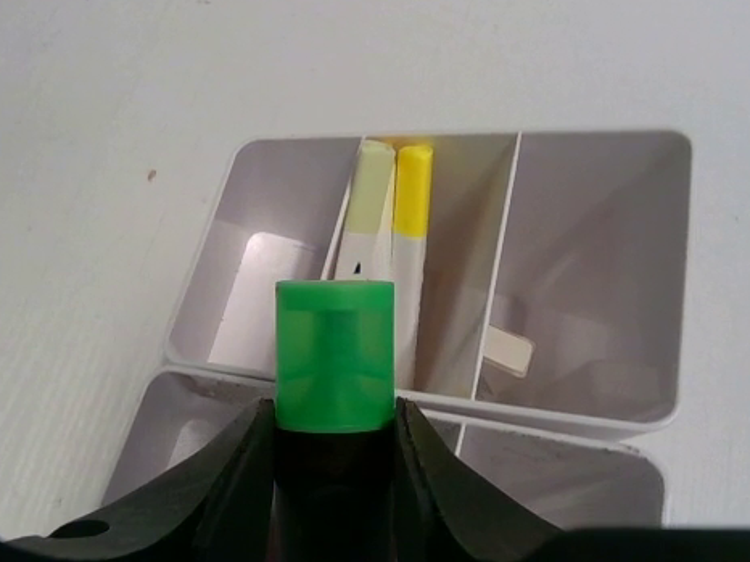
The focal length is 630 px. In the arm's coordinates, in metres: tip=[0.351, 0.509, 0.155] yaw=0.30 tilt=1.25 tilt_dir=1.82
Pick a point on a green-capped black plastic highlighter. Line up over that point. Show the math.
Green-capped black plastic highlighter: pixel (333, 347)
Where the gripper would land: (335, 416)
Gap right in the picture ≈ -0.003 m
Gap up in the picture ≈ 0.009 m
Picture right, in the arm's axes = (cos(yaw), sin(yaw)) = (cos(0.30), sin(0.30)) = (0.955, 0.296)
Picture up, in the arm's axes = (-sin(yaw), cos(yaw)) = (-0.296, 0.955)
Move = gap right · picture right + gap up · picture up = -0.003 · (0.955, 0.296) + 0.009 · (-0.296, 0.955) = (-0.006, 0.008) m
Goal = tip + move = (0.351, 0.509) + (-0.006, 0.008) = (0.345, 0.517) m
Distance to move = √((-0.006)² + 0.008²) = 0.010 m
Lined up to begin with (within 0.02 m)? 0.010 < 0.02, so yes
